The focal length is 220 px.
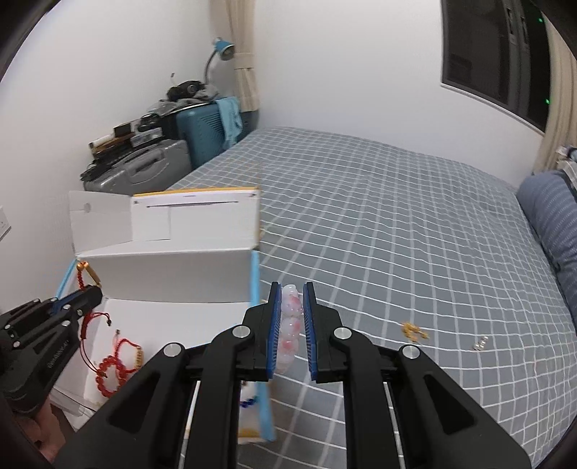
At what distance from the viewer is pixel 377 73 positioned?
2.600 ft

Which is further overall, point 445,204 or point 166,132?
point 166,132

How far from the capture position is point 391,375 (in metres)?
0.063

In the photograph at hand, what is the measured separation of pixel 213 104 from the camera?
2.826 ft

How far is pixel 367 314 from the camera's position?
0.336m

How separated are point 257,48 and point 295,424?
144.0 centimetres

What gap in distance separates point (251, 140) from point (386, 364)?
111.1 cm

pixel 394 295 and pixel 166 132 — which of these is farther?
pixel 166 132

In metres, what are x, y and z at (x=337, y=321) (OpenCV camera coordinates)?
(0.018, 0.037, 0.088)

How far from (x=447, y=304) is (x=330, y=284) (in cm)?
24.3

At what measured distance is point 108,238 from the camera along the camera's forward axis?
0.347 meters

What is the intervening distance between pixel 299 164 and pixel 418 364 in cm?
86.2

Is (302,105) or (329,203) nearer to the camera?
(329,203)

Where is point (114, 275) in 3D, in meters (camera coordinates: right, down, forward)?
(-0.301, 0.067, 0.277)

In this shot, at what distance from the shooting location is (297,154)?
905 mm

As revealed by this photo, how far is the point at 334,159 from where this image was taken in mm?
868

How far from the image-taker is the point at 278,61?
909 millimetres
